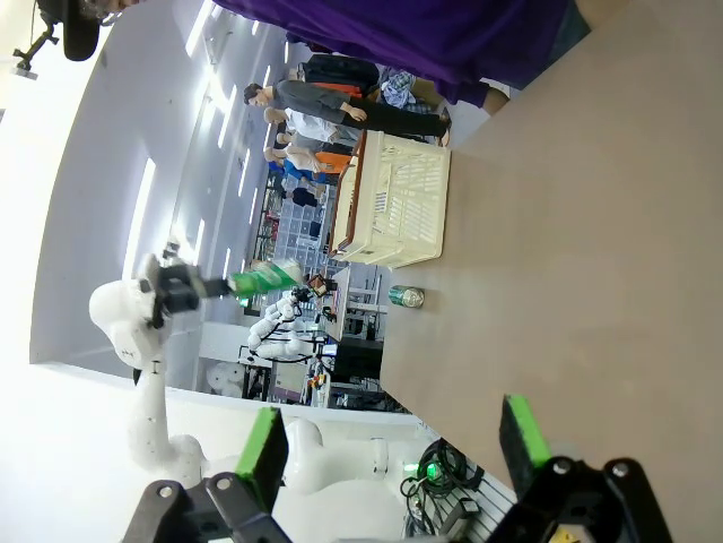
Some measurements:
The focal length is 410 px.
which of point column 266, row 199 and point column 62, row 341 does the camera see from farther away
1) point column 266, row 199 2) point column 62, row 341
1

Is point column 217, row 234 located more distant from the camera compared to point column 211, row 120?
1) No 2) Yes
2

Please report the distance between the lens and point column 181, row 226.
1) 1.93m 2) 3.99m
2

